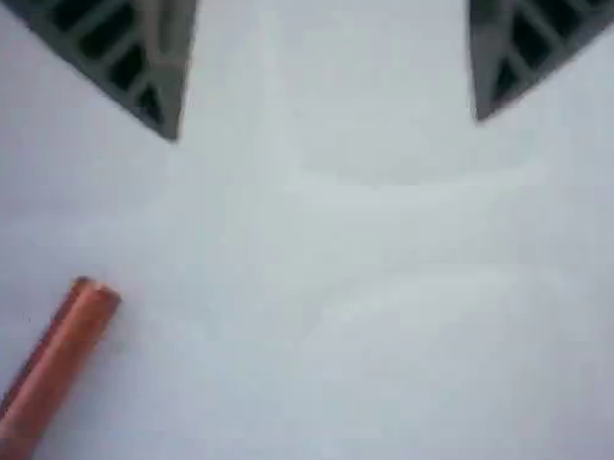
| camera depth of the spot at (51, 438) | 23 cm. |
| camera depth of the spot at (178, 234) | 21 cm. |
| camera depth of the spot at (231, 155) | 20 cm. |
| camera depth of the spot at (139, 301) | 21 cm. |
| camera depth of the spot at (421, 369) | 23 cm. |
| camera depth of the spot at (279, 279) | 21 cm. |
